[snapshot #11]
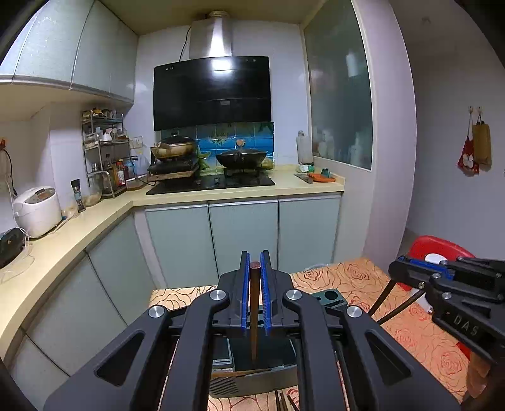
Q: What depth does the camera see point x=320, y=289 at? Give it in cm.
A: 44.5 centimeters
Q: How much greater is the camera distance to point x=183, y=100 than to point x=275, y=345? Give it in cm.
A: 93.0 centimeters
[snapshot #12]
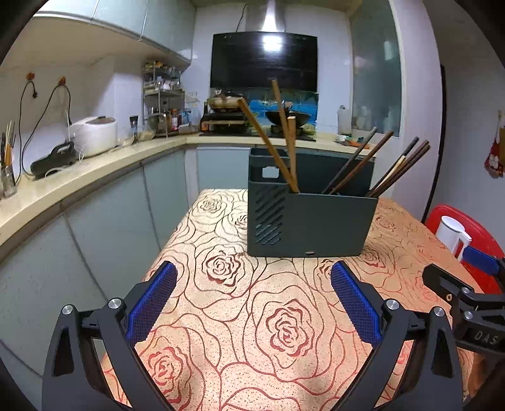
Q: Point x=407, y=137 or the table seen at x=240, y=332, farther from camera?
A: point x=407, y=137
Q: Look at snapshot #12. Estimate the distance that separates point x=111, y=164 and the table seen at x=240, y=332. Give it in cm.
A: 63.6 centimeters
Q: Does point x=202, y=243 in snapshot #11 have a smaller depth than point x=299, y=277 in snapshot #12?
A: no
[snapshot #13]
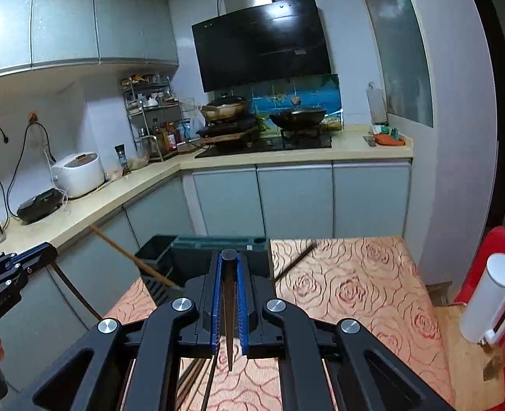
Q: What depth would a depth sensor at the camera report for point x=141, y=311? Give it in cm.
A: 42.8 centimeters
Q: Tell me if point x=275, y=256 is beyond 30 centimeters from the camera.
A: yes
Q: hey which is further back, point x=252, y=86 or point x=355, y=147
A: point x=252, y=86
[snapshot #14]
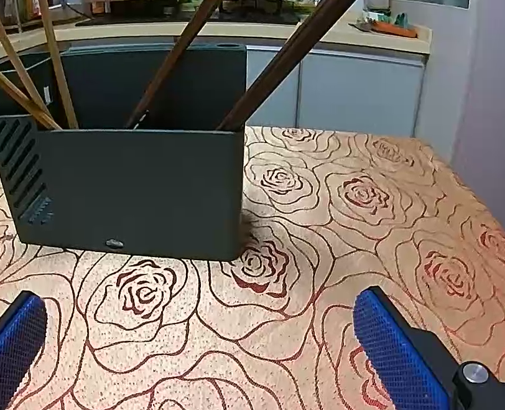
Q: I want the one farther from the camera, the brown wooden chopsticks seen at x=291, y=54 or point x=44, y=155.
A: point x=44, y=155
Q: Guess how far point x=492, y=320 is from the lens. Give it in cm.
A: 26.1 centimeters
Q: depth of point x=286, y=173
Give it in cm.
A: 45.3 centimeters
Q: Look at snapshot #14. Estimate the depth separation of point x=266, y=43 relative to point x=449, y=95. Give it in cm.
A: 15.3 centimeters
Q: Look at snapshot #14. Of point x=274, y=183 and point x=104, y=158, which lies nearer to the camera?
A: point x=104, y=158
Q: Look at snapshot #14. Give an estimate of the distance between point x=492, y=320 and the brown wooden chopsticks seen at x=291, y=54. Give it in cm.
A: 25.8 centimeters
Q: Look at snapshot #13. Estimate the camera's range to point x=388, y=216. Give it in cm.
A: 102.3 centimeters
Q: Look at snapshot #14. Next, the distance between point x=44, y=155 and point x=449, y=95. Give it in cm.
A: 94.0 centimeters
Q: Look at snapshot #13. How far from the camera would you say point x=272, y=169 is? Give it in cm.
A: 110.8 centimeters
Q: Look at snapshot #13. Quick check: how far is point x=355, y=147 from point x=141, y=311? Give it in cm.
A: 105.7 centimeters
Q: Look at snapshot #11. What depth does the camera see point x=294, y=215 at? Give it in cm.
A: 104.4 centimeters
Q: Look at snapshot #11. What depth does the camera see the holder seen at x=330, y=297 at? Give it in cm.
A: 23.4 centimeters
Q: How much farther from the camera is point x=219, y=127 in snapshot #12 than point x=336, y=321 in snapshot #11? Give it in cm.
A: 124.5 centimeters
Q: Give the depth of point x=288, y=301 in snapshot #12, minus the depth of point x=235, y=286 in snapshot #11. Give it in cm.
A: 14.4 centimeters
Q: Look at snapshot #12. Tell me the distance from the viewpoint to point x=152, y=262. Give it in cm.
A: 84.3 centimeters
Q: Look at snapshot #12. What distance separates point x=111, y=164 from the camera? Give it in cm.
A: 52.0 centimeters
